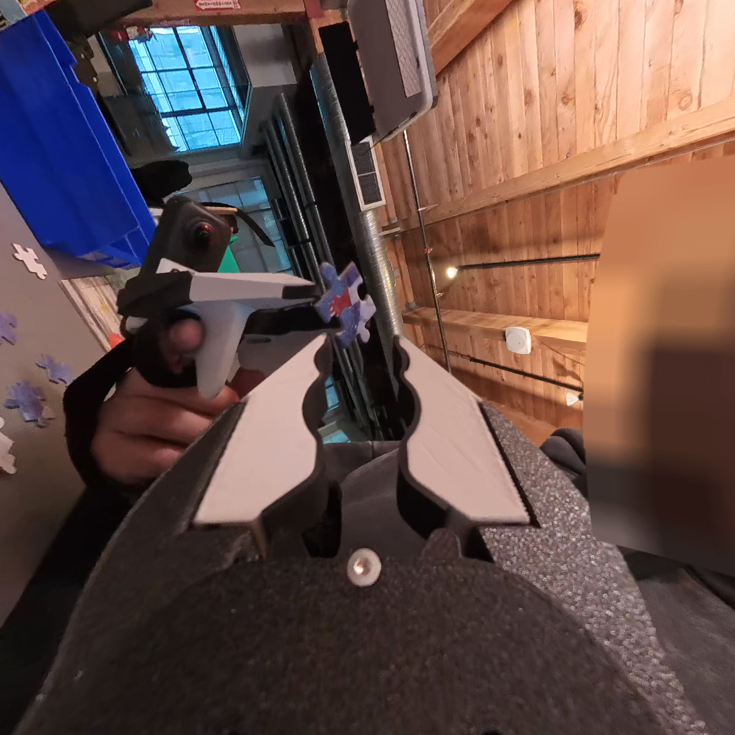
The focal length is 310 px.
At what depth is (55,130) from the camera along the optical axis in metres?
0.328

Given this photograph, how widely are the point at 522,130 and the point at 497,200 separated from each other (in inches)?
22.96

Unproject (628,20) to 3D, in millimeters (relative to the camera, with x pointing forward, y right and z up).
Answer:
(1753, 1485, 1972)

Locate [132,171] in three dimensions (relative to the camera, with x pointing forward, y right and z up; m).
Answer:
(2.444, -1.861, 1.555)

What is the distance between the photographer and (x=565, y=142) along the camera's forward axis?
226.3 centimetres

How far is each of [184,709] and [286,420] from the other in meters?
0.056

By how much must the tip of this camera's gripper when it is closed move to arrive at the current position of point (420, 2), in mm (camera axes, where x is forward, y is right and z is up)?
(423, 100, 667)

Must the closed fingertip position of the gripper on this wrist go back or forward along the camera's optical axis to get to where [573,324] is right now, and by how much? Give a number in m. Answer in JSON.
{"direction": "forward", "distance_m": 2.518}

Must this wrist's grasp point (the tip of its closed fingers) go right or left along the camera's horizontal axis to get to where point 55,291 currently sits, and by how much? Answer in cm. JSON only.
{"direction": "left", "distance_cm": 34.0}

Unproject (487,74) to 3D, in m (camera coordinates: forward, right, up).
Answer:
(2.569, 0.997, 2.445)

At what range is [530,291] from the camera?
300.1 centimetres

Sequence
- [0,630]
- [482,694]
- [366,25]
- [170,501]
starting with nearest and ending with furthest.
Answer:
[482,694]
[170,501]
[0,630]
[366,25]

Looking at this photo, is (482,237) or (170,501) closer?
(170,501)

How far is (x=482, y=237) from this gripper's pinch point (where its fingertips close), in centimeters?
358.7

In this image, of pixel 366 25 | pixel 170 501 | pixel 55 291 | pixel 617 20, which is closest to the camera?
pixel 170 501

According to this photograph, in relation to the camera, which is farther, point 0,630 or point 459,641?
point 0,630

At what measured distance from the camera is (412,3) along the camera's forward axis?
0.562 meters

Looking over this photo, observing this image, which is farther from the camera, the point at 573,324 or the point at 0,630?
the point at 573,324

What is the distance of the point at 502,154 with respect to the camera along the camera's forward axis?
8.884ft

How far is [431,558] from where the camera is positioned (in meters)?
0.056

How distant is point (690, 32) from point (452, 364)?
3293 millimetres

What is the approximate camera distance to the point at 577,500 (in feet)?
0.218

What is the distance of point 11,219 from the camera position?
0.313m

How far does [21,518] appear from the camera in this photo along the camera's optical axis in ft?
0.609

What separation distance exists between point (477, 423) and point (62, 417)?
1.104 ft

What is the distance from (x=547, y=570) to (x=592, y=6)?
316.9 centimetres

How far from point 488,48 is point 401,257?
2337mm
